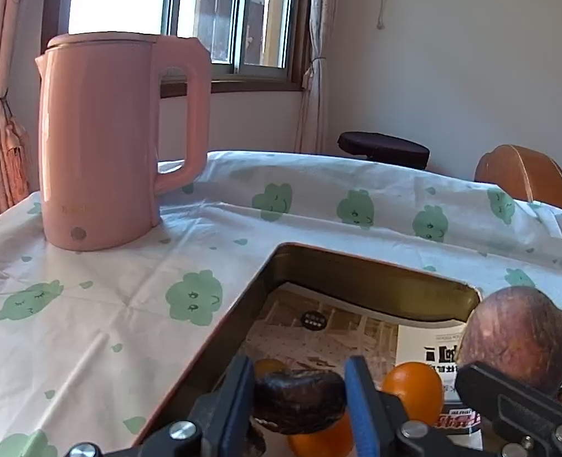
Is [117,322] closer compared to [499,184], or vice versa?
[117,322]

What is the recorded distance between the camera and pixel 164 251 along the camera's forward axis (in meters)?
0.313

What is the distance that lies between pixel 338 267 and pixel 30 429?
232 millimetres

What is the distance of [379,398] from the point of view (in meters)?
0.085

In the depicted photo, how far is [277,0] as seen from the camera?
1913 millimetres

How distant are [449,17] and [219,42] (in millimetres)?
1639

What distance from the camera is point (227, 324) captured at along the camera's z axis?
171mm

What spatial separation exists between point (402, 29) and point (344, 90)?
2.210 ft

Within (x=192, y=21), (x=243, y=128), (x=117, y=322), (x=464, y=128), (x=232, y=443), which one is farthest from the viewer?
(x=464, y=128)

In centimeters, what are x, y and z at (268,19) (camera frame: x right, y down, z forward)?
(-9.6, -138.4, 192.5)

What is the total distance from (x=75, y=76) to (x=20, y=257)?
18.8 centimetres

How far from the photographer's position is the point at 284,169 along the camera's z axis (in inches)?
16.19

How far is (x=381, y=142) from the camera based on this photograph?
208.2cm

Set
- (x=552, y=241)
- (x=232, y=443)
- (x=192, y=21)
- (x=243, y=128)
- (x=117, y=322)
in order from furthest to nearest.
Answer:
(x=243, y=128)
(x=192, y=21)
(x=552, y=241)
(x=117, y=322)
(x=232, y=443)

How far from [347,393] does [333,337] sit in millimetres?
118

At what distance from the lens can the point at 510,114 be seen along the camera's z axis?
1.937 metres

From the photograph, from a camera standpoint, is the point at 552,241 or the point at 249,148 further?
the point at 249,148

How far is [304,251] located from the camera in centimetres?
24.4

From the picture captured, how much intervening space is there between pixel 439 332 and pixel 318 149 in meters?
2.280

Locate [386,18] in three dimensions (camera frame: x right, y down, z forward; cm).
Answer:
(74.6, -161.1, 209.7)

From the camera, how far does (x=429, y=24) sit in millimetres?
1980

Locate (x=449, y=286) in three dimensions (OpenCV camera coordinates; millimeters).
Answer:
(119, 38, 216)

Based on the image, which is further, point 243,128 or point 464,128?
point 464,128
